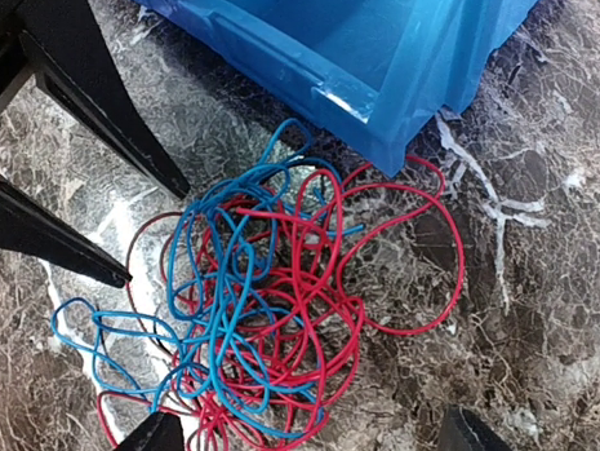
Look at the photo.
estimated depth of the spot at column 567, row 250:
18.3 cm
the spot at column 450, row 135 depth value:
21.2 cm
the spot at column 484, row 336 distance from lens:
17.9 cm
further back: the spot at column 127, row 428 or the spot at column 168, row 136:
the spot at column 168, row 136
estimated depth of the spot at column 274, row 275:
20.0 cm
the spot at column 300, row 252 camera range:
20.0 cm
Euclidean the spot at column 484, row 336–the spot at column 274, row 275:
9.8 cm
